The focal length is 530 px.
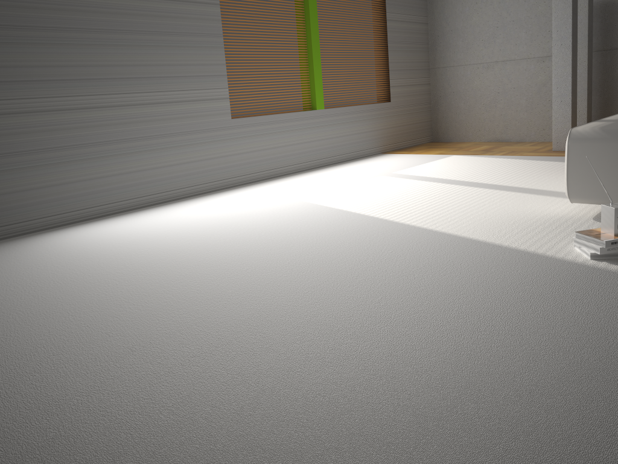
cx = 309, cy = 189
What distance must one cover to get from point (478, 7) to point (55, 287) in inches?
259

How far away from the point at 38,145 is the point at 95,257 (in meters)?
1.28

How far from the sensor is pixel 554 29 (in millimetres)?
5818

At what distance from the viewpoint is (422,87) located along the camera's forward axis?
7.82 m

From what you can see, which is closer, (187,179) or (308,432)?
(308,432)

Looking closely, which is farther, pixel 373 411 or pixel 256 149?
pixel 256 149

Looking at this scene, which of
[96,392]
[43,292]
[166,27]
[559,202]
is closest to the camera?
[96,392]

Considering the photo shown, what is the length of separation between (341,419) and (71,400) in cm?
80

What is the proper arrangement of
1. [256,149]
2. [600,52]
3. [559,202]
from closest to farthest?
[559,202] → [256,149] → [600,52]

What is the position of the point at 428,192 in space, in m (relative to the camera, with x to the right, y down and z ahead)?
(0.95, 0.03, 4.24)

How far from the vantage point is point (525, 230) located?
295 cm

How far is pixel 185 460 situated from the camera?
4.12ft

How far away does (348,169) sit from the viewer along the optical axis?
588cm

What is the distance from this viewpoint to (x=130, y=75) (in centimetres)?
438

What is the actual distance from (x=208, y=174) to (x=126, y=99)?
40.9 inches

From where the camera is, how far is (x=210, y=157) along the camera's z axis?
16.5 ft

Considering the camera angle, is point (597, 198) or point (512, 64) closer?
point (597, 198)

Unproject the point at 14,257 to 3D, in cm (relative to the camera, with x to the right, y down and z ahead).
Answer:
(-179, 41, 325)

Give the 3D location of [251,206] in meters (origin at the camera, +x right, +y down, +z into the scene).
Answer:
(-0.45, 0.14, 4.24)

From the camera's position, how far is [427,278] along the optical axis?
2.33 metres

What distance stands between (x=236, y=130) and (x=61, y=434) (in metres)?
4.04

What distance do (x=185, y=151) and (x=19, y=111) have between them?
4.67ft

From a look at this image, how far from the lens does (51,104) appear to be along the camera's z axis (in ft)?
12.9
